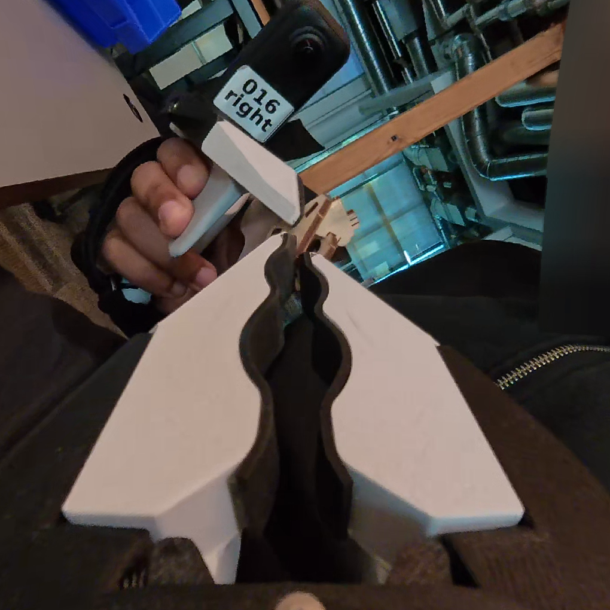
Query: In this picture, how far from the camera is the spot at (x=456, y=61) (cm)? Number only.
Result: 389.4
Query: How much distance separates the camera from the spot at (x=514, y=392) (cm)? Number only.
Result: 22.6
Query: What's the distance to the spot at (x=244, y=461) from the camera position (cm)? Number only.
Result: 7.2
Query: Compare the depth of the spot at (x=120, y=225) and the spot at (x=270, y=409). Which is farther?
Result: spot at (x=120, y=225)
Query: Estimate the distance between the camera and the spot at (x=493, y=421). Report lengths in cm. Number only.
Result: 7.9
